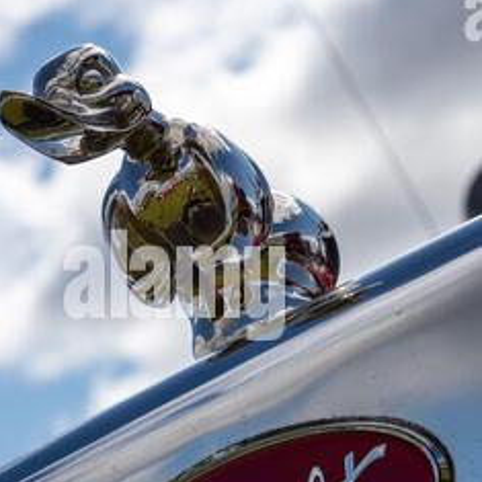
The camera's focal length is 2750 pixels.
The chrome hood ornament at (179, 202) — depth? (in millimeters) 1199
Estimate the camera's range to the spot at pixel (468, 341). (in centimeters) 101.8
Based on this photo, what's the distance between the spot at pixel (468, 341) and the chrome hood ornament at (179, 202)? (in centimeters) 21.8
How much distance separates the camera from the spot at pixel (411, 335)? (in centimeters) 103.5
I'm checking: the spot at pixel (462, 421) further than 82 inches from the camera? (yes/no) No
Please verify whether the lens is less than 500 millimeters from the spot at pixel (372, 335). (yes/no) No
